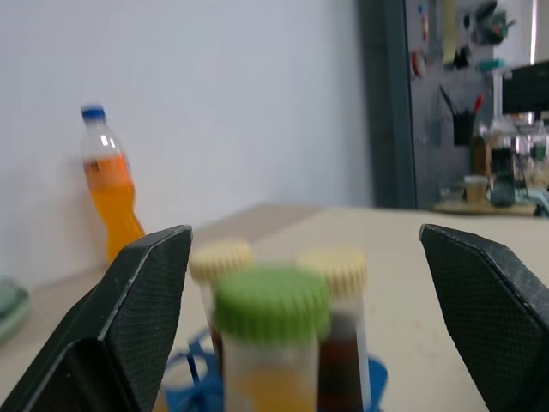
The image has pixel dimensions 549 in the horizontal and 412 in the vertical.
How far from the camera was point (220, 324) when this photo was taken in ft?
0.328

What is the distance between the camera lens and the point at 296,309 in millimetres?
91

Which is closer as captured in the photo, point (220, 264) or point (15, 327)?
point (220, 264)

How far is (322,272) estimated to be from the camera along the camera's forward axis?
136 millimetres

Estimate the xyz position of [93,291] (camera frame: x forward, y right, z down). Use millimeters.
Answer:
(65, -35, 17)

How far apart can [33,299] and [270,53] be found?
0.707 m

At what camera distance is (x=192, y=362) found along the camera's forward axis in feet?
0.706

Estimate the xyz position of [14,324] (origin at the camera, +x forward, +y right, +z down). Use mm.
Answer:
(364, -284, 129)

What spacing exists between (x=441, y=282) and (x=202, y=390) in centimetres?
14.9

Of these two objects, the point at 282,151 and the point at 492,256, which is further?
the point at 282,151

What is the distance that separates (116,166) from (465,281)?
496mm

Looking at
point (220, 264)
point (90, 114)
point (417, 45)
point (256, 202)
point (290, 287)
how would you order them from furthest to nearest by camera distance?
point (417, 45) > point (256, 202) > point (90, 114) > point (220, 264) > point (290, 287)

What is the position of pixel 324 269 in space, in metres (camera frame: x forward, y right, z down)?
(0.137, 0.021, 0.026)

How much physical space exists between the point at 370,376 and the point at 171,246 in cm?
14.5

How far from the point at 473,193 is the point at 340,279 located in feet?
4.131

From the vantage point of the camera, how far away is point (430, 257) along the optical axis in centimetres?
9.7

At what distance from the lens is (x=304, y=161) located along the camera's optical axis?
94.1 centimetres

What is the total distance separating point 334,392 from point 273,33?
0.854m

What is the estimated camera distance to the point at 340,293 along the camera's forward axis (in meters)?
0.135

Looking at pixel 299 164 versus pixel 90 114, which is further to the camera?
pixel 299 164

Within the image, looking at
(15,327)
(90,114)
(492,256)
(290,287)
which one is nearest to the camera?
(492,256)

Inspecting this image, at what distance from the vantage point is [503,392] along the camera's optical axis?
67 millimetres

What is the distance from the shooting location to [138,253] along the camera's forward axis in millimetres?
75
